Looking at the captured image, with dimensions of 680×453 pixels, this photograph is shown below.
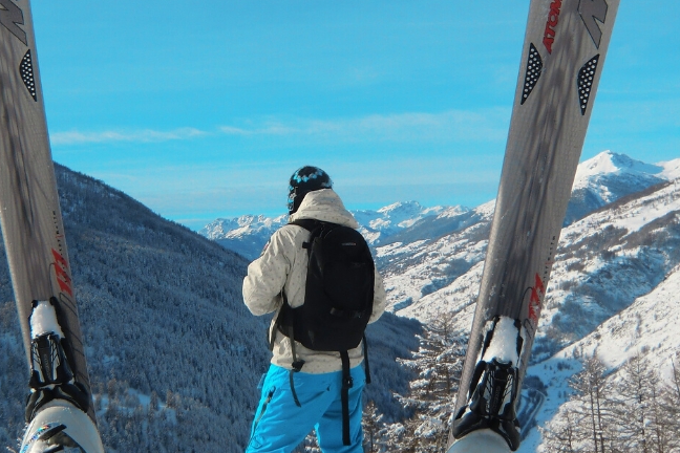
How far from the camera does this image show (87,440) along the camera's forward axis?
10.9ft

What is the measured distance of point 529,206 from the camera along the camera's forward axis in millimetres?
3747

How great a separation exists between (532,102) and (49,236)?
3358 mm

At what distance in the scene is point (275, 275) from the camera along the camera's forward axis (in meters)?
3.65

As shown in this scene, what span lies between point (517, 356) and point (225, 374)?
75.4 metres

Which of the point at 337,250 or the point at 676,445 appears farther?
the point at 676,445

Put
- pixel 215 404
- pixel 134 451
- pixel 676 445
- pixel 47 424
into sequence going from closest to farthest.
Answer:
pixel 47 424 → pixel 676 445 → pixel 134 451 → pixel 215 404

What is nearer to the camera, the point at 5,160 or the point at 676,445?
the point at 5,160

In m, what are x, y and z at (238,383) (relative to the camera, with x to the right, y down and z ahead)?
(-11.95, 17.83, 74.95)

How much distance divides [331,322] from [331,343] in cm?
13

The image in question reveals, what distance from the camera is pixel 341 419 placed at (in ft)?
13.1

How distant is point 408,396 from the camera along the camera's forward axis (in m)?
15.5

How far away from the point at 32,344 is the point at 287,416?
1627mm

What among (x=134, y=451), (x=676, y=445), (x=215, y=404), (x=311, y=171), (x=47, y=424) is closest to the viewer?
(x=47, y=424)

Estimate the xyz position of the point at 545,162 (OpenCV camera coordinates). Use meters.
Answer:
(1.17, -0.39, 3.76)

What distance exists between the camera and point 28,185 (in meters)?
4.36

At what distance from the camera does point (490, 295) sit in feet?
12.2

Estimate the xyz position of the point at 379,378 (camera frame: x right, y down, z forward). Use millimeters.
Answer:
(4438, 18162, 80967)

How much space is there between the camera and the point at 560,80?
374 cm

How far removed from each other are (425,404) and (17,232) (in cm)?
1212

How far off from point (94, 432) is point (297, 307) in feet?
4.24

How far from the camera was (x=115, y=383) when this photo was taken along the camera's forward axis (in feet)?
209

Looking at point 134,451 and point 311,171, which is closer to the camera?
point 311,171
